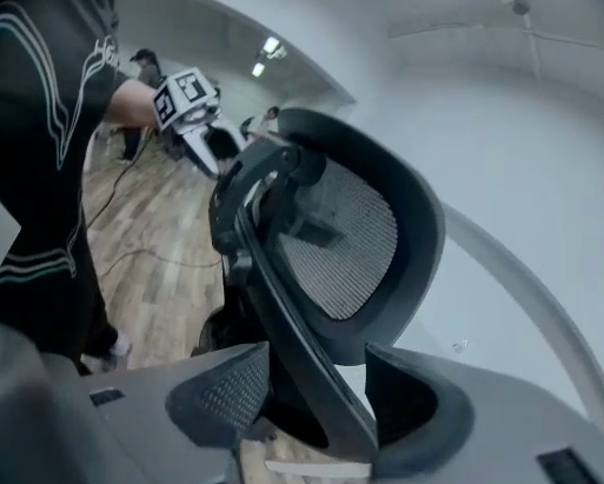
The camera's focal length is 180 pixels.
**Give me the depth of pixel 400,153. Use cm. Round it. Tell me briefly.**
About 137 cm.

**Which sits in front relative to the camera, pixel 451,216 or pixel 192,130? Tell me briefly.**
Pixel 192,130, I think.

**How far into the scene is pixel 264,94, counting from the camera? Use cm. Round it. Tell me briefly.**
351 cm, roughly.

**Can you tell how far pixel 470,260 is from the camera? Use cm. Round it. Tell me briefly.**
Roughly 81 cm from the viewpoint.

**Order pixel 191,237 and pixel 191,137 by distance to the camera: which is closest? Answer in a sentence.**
That would be pixel 191,137.

